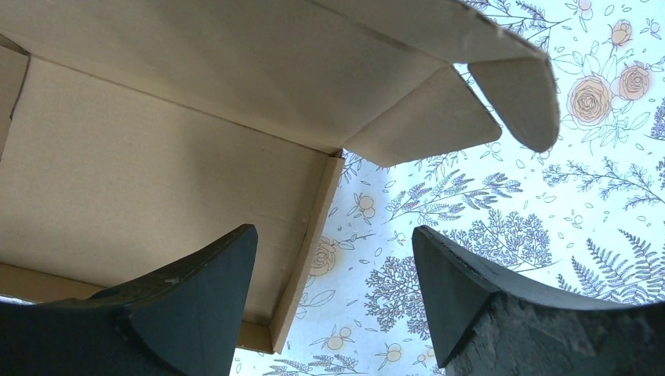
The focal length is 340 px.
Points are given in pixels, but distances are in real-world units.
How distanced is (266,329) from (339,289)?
0.058 meters

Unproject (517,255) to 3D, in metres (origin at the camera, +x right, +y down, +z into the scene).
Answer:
(0.143, 0.050, 0.265)

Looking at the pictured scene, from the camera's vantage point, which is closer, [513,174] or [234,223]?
[234,223]

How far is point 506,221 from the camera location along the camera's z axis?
260 millimetres

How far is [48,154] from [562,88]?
35.9cm

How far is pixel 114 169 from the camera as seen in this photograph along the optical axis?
215 millimetres

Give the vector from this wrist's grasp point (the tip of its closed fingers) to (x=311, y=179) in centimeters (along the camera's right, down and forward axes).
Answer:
(-1.6, -2.7, 8.4)

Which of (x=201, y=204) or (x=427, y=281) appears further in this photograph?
(x=201, y=204)

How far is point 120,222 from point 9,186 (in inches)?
2.62

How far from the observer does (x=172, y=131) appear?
0.218 m

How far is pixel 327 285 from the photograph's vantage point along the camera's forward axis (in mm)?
245

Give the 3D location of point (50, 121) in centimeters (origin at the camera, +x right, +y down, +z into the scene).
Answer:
(-17.6, -4.3, 20.7)

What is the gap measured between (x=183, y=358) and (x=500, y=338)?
0.073m

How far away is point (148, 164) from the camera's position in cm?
21.8

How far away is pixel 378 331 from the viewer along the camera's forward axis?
0.255 meters

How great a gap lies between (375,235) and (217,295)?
15.7 centimetres

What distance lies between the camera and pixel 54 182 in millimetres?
211

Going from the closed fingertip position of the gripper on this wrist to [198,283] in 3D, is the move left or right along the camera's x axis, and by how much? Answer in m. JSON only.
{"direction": "left", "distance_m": 0.035}

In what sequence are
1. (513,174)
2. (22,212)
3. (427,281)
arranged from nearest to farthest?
(427,281) < (22,212) < (513,174)

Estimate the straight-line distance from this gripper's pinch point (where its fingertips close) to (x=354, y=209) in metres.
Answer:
0.094

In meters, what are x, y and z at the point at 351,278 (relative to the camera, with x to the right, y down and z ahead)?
(0.012, 0.063, 0.247)

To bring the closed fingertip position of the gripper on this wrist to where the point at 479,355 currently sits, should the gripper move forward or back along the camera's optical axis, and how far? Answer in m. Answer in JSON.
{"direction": "back", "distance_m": 0.067}

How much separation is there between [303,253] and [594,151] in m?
0.240

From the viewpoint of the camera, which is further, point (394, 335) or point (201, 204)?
point (394, 335)

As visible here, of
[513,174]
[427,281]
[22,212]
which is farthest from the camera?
[513,174]

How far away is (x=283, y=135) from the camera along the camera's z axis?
0.719 ft

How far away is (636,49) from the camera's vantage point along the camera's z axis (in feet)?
0.856
